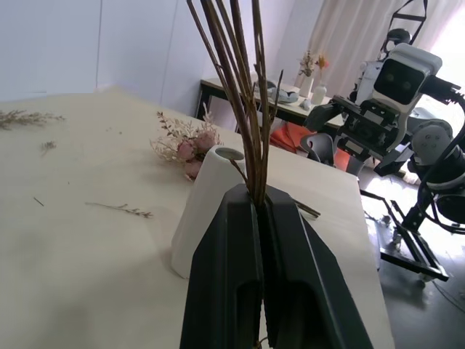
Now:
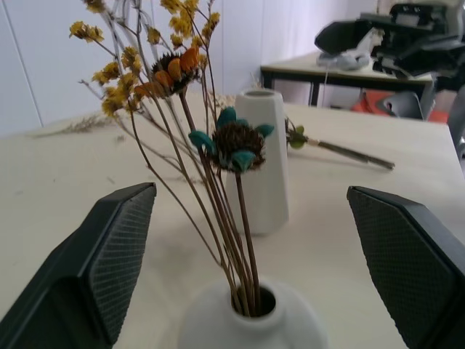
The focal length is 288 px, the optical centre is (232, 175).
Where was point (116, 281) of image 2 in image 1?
on the gripper
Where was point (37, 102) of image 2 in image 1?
out of view
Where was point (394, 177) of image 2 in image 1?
[319, 225]
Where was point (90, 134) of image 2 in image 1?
[8, 133]
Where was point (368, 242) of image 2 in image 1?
on the gripper
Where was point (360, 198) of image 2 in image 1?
on the gripper
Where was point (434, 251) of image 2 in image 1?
on the gripper
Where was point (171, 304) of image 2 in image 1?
out of view
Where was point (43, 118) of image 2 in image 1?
out of view
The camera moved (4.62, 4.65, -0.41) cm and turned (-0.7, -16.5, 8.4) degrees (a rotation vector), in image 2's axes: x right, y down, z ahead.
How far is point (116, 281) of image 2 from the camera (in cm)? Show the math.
In image 1: it moves with the camera, so can't triangulate
Depth: about 7.0 cm
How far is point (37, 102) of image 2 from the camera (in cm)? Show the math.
In image 1: out of view, so can't triangulate
Depth: about 57.8 cm
